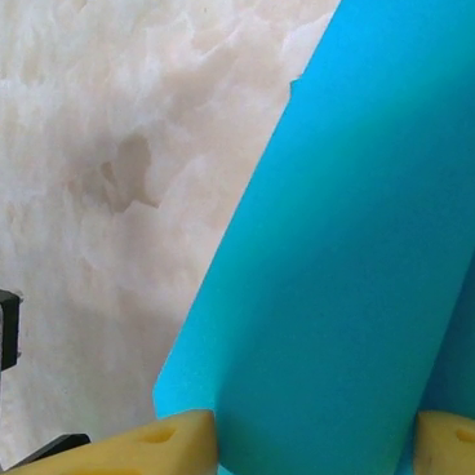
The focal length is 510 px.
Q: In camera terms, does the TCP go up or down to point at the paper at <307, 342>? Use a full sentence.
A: To point right at the paper at <307, 342>, the image-frame shift for the gripper is up.
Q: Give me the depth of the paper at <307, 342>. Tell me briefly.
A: The depth of the paper at <307, 342> is 8.8 centimetres.
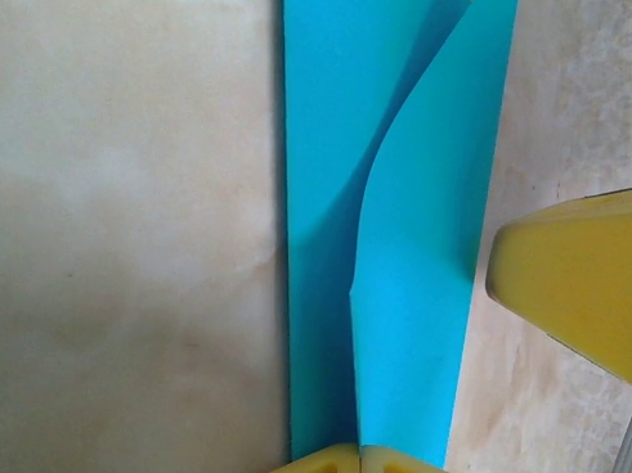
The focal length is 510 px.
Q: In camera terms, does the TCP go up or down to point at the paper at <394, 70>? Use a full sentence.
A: To point right at the paper at <394, 70>, the image-frame shift for the gripper is up.
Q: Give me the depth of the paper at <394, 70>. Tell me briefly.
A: The depth of the paper at <394, 70> is 10.0 centimetres.
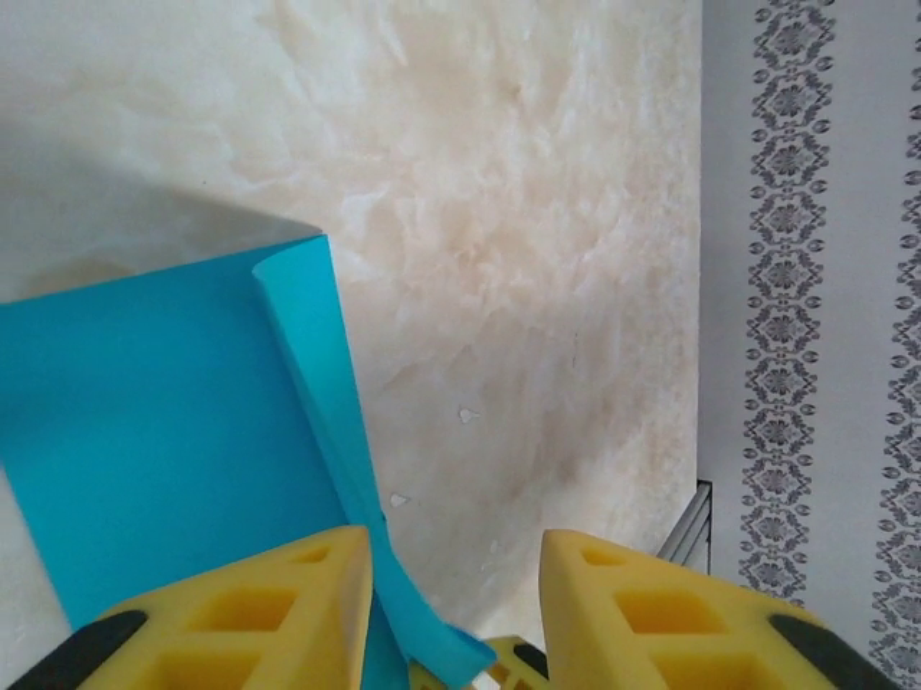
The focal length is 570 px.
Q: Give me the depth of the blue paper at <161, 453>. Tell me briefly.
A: The depth of the blue paper at <161, 453> is 13.9 centimetres.
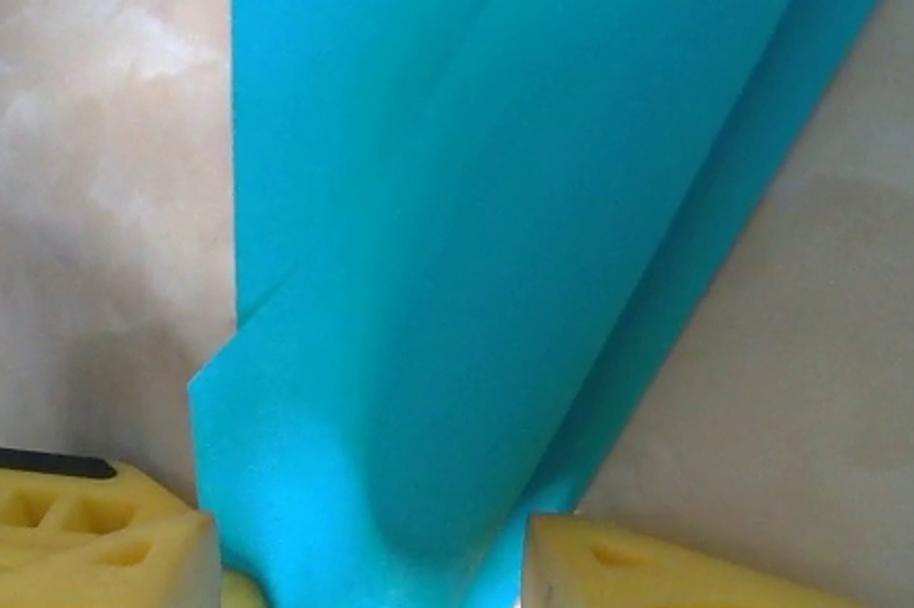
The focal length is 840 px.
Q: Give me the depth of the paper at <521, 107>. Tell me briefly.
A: The depth of the paper at <521, 107> is 8.2 centimetres.
